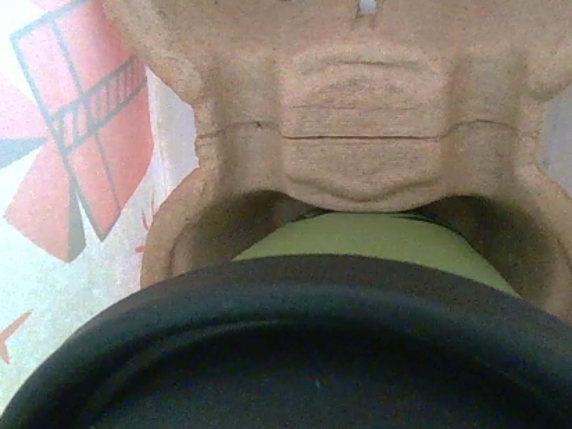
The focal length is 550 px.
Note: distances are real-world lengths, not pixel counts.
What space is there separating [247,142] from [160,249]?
1.24 inches

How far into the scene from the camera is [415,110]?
0.351 feet

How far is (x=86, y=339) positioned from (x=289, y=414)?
0.083 feet

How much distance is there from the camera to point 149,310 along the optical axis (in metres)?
0.058

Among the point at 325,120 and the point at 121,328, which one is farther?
the point at 325,120

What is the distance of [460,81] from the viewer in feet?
0.345

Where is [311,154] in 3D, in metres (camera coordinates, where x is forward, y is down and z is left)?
(0.113, -0.012, -0.005)

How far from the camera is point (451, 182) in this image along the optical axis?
0.111 meters

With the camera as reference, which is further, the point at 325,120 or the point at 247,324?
the point at 325,120

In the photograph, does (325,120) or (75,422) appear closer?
(75,422)

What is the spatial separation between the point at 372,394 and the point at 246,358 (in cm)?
1.4

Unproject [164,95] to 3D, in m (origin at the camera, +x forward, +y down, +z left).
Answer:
(0.152, -0.033, 0.033)

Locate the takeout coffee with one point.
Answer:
[346,413]

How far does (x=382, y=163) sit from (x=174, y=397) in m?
0.069

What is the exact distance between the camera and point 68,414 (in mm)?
66

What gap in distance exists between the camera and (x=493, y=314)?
5.3 cm

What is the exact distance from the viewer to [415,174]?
110 millimetres

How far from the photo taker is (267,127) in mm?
117
